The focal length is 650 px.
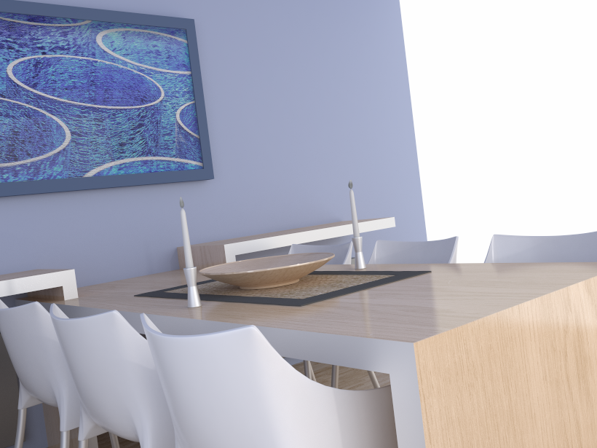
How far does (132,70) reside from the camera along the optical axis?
335 cm

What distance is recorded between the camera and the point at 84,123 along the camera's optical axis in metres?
3.17

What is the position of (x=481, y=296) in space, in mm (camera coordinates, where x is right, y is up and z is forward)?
(450, -179, 1595)

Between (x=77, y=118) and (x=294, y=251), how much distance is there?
127 cm

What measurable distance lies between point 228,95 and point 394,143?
4.87 ft

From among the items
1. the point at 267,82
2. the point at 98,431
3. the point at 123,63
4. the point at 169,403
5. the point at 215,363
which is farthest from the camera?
the point at 267,82

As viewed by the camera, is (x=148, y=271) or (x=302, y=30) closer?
(x=148, y=271)

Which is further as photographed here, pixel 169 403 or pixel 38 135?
pixel 38 135

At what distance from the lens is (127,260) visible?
335 centimetres

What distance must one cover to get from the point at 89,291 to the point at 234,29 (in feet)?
6.07

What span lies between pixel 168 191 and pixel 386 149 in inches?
72.9

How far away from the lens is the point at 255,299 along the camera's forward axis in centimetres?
200

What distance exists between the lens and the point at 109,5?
3360 millimetres

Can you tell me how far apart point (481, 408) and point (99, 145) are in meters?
2.45

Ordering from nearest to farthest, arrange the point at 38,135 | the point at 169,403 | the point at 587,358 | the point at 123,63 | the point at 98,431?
the point at 169,403 < the point at 587,358 < the point at 98,431 < the point at 38,135 < the point at 123,63

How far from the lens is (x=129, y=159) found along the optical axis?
3313 mm

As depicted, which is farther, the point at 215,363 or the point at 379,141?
the point at 379,141

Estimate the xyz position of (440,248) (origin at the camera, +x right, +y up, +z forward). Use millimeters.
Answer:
(591, -103, 2696)

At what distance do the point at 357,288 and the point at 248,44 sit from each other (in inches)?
94.9

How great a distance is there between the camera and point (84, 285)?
10.5 ft

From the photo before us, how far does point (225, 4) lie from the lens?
12.6ft

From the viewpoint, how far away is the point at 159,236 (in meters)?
3.48

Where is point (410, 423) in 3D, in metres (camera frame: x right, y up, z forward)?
(0.21, -0.38, 1.23)
